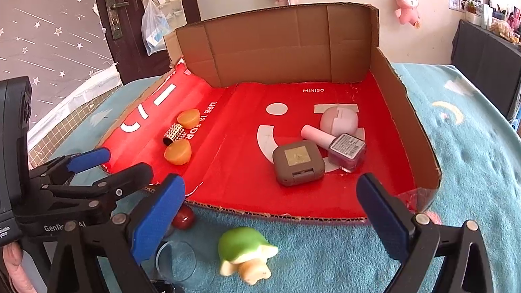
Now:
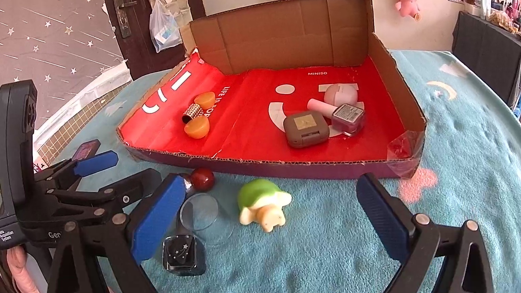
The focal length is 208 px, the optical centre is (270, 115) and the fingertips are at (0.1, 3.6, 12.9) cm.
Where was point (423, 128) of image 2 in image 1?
[437, 184]
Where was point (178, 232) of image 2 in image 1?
[156, 277]
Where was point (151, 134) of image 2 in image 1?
[130, 156]
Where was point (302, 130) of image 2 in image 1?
[294, 166]
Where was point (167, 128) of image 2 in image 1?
[147, 149]
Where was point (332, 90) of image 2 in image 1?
[329, 115]
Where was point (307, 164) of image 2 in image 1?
[297, 219]
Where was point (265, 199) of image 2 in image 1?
[248, 254]
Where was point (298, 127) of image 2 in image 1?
[289, 162]
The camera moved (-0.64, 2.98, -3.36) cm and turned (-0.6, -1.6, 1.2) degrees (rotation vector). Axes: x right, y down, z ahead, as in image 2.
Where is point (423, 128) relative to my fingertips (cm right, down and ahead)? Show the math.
In image 1: (437, 184)
Lens distortion: too large to triangulate
Estimated depth ≈ 12.9 cm
Right of the camera ≈ 11.9 cm
Down from the camera ≈ 1.0 cm
From the fingertips = (right, down, depth) - fingertips = (11.9, 1.0, 12.9) - (0.1, 3.6, 12.9) = (11.8, -2.6, 0.0) cm
If I closed now, would that point be between the fingertips? no
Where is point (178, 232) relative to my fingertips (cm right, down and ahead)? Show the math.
In image 1: (156, 277)
Lens distortion: too large to triangulate
Estimated depth ≈ 15.4 cm
Right of the camera ≈ -8.4 cm
Down from the camera ≈ 10.7 cm
From the fingertips = (right, down, depth) - fingertips = (-8.4, 10.7, 15.4) - (0.1, 3.6, 12.9) = (-8.5, 7.1, 2.5) cm
If I closed now, would that point be between the fingertips? no
